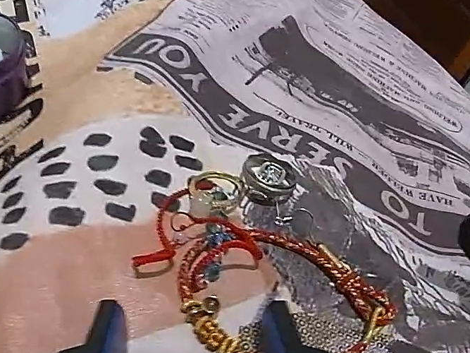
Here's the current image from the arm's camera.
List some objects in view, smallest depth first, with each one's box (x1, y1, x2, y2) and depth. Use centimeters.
gold ring: [187, 171, 245, 214], 16.1 cm
silver ring: [240, 153, 298, 224], 16.9 cm

